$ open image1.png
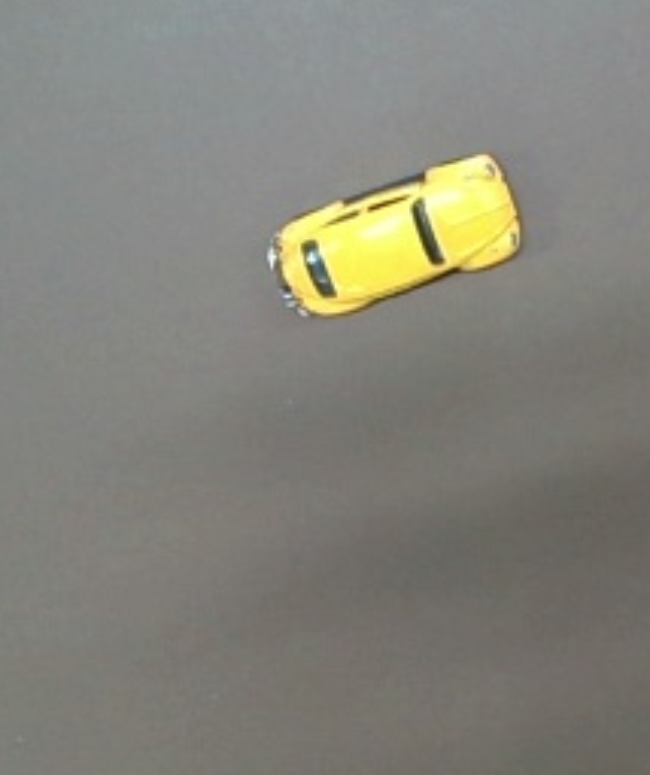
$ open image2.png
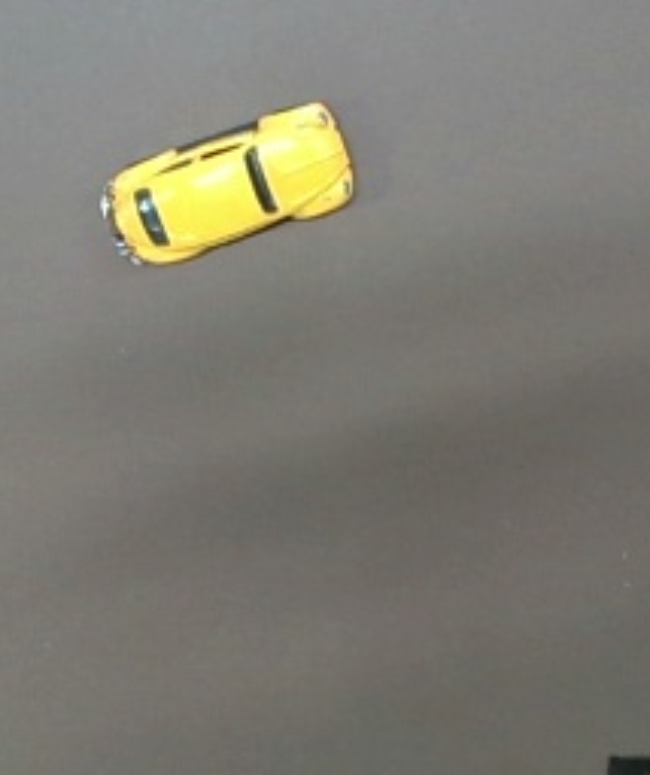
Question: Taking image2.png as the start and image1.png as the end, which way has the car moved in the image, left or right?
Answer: right

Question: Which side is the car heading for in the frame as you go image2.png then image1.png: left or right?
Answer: right

